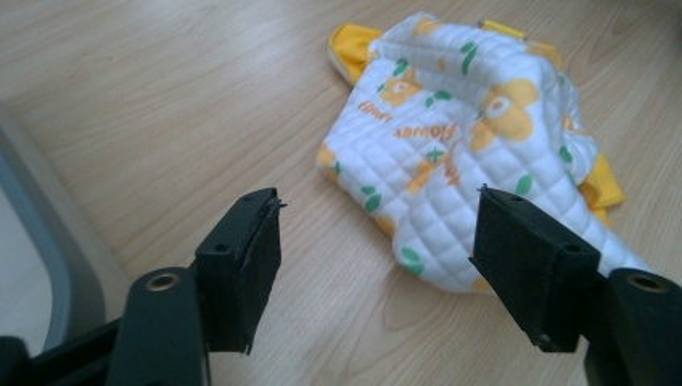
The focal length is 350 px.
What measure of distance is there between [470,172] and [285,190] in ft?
0.352

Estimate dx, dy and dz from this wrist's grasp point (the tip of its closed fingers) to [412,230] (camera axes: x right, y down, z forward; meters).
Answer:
(0.023, 0.010, 0.046)

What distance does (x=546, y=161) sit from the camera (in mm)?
137

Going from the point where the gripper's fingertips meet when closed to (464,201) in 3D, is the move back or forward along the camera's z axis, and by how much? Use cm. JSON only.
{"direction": "forward", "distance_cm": 3.1}

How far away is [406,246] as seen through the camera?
16.0 cm

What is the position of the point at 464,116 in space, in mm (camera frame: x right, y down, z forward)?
(61, -38, 173)

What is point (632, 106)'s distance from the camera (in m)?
0.248

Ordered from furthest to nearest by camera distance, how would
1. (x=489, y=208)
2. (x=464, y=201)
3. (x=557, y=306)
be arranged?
(x=464, y=201) → (x=489, y=208) → (x=557, y=306)

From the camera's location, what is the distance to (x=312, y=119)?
0.781 ft

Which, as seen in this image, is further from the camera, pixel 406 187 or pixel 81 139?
pixel 81 139

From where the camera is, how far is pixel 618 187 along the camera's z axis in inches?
7.78

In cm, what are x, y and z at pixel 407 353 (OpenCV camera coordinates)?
(3.1, 7.5, 16.3)

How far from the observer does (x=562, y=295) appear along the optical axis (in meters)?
0.069

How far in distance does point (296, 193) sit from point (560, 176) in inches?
5.25

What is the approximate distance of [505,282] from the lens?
0.279 feet

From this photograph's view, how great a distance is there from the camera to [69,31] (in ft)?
0.947

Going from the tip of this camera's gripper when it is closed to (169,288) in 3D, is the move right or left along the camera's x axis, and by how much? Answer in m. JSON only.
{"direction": "left", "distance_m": 0.041}

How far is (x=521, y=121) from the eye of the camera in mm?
142

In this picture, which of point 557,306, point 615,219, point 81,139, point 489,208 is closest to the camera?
point 557,306

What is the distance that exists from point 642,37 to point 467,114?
0.785 feet

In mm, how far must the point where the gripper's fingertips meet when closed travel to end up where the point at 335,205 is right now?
91

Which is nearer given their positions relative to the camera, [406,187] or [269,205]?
[269,205]

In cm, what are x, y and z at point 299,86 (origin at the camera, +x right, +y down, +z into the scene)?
(-3.0, -7.8, 25.5)

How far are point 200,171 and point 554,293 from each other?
199mm

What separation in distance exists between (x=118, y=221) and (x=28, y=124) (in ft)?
0.368

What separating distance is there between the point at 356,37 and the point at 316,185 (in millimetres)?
127

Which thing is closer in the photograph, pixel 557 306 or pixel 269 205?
pixel 557 306
